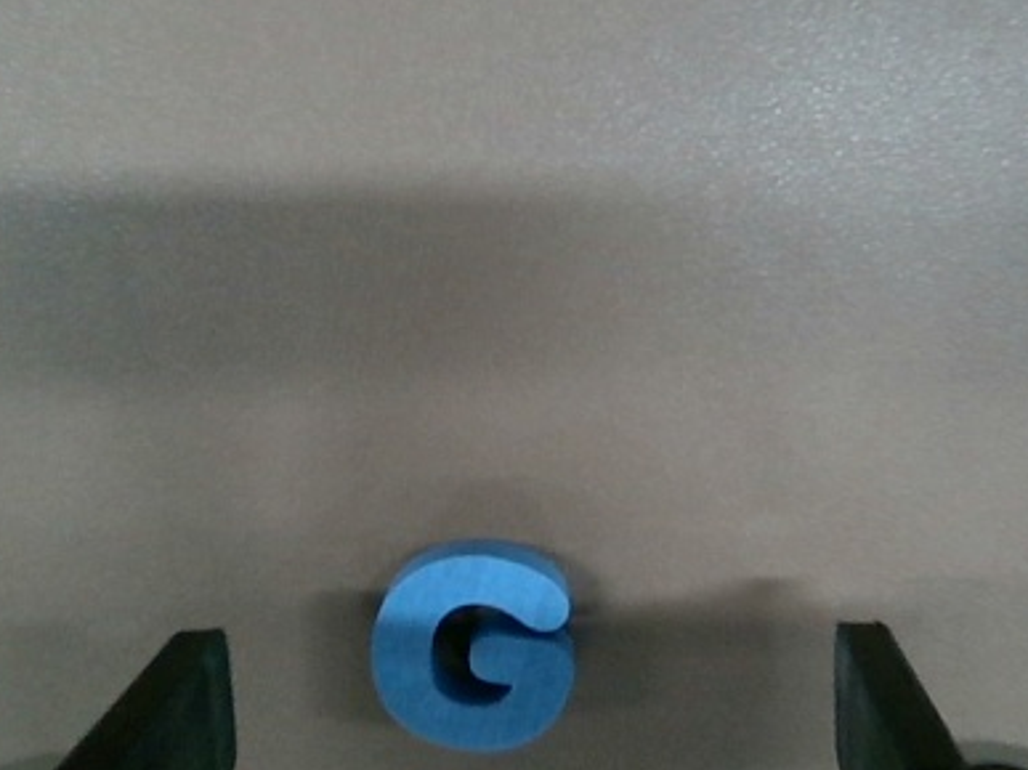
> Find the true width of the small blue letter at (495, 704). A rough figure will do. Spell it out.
thirty millimetres
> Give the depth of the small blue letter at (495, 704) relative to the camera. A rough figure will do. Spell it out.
one hundred fifty-eight millimetres
